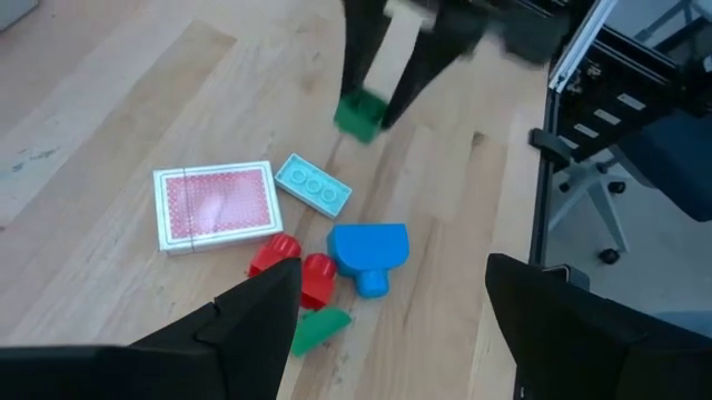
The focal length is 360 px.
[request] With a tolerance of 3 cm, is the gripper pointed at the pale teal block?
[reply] No.
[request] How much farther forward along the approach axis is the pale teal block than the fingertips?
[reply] Approx. 21.3 cm.
